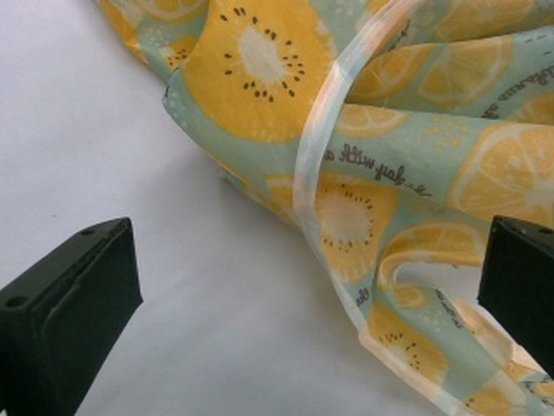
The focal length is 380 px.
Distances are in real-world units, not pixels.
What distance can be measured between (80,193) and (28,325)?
0.369 feet

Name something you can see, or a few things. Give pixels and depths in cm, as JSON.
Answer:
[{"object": "translucent handle", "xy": [307, 172], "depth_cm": 11.0}]

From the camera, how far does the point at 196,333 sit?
0.151 metres

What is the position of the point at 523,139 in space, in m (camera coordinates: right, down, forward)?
(0.071, -0.020, 0.108)

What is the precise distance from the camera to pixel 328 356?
0.162 meters

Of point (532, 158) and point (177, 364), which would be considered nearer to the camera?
point (532, 158)

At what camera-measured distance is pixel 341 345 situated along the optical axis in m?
0.166

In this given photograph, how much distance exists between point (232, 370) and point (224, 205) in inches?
2.76

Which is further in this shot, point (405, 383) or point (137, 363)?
point (405, 383)

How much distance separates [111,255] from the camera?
79mm

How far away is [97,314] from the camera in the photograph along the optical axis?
0.244ft

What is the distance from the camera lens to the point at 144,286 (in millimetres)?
152

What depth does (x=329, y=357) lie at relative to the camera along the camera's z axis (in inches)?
6.39

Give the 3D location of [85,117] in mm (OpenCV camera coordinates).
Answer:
(-86, -41, 168)

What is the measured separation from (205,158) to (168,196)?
0.083ft

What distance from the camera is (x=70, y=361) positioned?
0.215 ft

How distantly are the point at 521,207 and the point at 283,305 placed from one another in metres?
0.099

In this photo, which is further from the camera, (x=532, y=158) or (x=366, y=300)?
(x=366, y=300)
